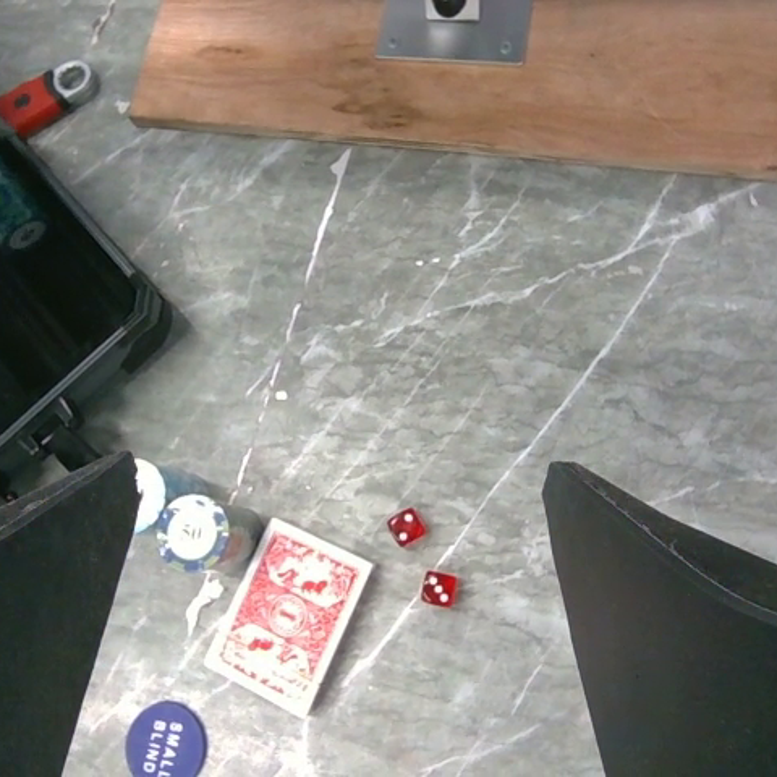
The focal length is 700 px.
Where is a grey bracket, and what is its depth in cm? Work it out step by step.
Location: (415, 36)
Endpoints: (381, 32), (528, 32)
Size in pixels = 528 - 381 = 147 px
Actual size ≈ 9.9 cm
Depth = focal length × actual size / size in pixels = 700 × 9.9 / 147 = 47.1 cm
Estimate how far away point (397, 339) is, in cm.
44.2
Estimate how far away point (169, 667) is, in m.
0.414
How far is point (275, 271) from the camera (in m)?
0.466
